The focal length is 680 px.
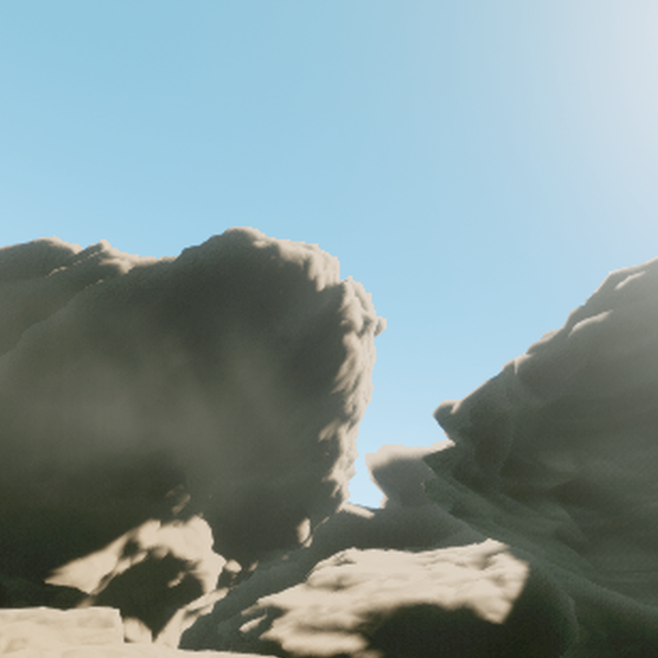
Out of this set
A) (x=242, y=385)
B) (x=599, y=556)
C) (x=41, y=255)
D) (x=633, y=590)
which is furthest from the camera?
(x=41, y=255)

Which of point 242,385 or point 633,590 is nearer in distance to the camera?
point 633,590

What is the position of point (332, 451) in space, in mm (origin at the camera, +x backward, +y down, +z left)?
(-50695, 9525, -357)

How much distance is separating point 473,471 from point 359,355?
104ft

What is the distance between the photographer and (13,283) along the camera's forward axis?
5401 centimetres

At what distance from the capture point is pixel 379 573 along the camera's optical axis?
39.1 m

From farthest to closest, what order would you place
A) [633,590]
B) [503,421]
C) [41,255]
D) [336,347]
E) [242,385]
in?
[41,255] > [336,347] > [242,385] > [633,590] > [503,421]

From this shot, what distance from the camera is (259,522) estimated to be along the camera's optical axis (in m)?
47.9

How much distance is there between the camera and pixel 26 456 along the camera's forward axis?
35.4m

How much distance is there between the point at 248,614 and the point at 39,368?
75.6 feet

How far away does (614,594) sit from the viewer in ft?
67.6

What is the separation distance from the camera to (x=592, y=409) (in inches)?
445

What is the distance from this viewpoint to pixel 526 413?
12.2m

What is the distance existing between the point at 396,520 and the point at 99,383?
31516 mm

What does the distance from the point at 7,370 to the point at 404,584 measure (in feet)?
83.2

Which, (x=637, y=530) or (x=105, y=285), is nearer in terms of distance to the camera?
(x=637, y=530)

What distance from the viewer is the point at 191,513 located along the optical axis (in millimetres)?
38010

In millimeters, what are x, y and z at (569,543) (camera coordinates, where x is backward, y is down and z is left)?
(-14275, 4770, -5291)

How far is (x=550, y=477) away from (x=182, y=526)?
2840 cm

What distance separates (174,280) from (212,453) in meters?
10.6

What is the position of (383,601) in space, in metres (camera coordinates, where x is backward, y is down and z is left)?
(-34.78, 14.60, -2.94)

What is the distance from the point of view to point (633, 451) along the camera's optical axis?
1177 cm

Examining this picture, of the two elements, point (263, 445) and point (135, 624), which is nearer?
point (135, 624)
